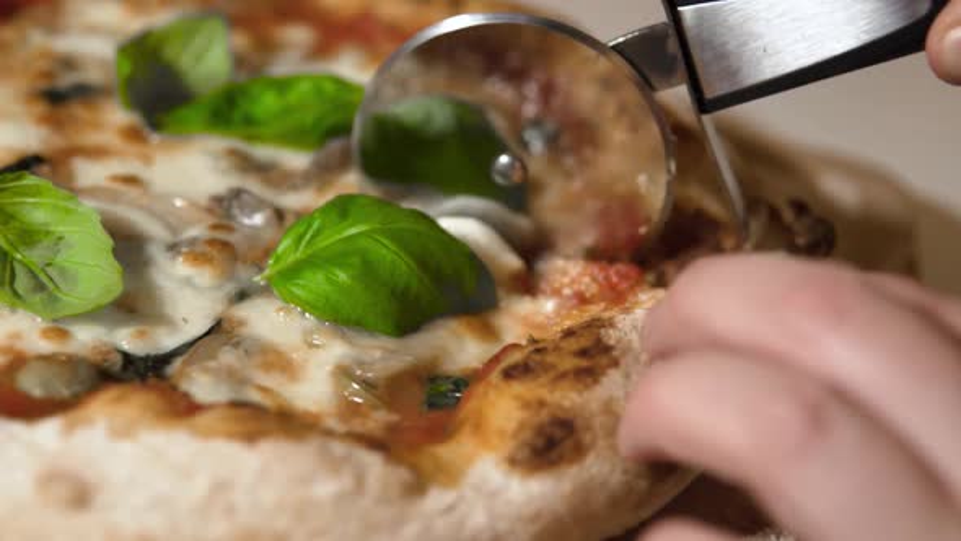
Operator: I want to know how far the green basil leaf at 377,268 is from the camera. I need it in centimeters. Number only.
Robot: 34.0
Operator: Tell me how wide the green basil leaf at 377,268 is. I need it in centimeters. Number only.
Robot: 2.6
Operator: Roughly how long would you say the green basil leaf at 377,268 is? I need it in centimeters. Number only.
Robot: 4.4
